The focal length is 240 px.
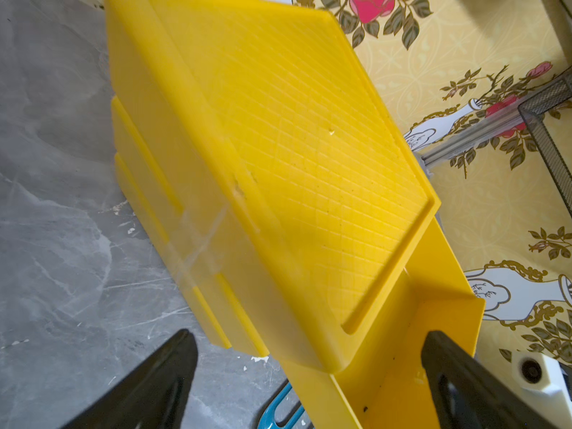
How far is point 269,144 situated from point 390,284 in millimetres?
109

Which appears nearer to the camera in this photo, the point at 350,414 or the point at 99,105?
the point at 350,414

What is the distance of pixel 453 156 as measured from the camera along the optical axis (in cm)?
73.4

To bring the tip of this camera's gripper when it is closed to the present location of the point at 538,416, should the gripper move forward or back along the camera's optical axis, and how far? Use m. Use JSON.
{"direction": "back", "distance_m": 0.044}

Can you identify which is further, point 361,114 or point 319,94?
point 361,114

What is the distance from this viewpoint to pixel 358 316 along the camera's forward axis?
0.13 m

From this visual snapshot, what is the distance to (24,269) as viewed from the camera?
0.784 ft

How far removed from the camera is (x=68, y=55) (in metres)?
0.31

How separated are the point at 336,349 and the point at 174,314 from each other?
230 millimetres

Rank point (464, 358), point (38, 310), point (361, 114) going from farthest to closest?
point (38, 310) > point (361, 114) > point (464, 358)

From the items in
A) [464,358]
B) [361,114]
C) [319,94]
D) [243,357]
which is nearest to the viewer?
[464,358]

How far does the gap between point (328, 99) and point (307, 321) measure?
0.477ft

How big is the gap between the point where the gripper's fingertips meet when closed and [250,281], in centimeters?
5.0

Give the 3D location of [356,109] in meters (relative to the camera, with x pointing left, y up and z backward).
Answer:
(-0.060, 0.083, -0.196)

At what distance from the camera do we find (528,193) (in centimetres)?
56.8

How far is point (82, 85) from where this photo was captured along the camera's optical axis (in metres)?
0.31

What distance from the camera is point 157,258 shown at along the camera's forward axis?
293 mm

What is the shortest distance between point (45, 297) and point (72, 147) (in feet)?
0.49

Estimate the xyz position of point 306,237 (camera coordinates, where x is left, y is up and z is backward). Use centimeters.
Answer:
(-1.2, -1.1, -13.0)

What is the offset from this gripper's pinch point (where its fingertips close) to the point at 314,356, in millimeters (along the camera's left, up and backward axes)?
(-6, -17, -21)

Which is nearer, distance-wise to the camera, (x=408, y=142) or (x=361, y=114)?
(x=361, y=114)

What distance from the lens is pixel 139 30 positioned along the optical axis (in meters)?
0.11

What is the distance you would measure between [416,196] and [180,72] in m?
0.20

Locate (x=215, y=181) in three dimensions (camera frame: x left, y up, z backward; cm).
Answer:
(3.3, 1.5, -11.7)

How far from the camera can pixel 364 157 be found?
18.2 cm

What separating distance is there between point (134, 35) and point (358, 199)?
0.481 feet

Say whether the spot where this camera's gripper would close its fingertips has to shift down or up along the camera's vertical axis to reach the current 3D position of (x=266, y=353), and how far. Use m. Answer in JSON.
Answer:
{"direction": "down", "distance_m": 0.043}
